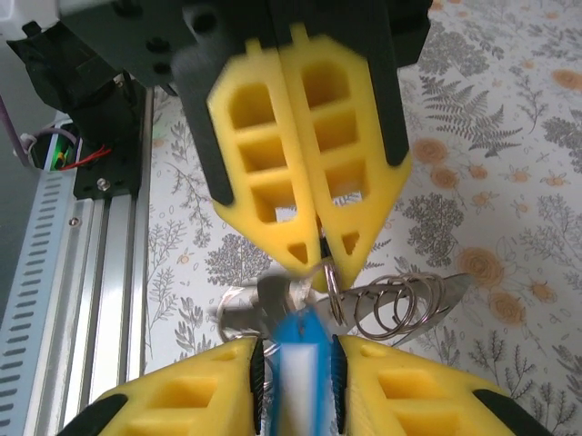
**In a straight line, how far is the blue-tagged key from the fingertips?**
1.3 centimeters.

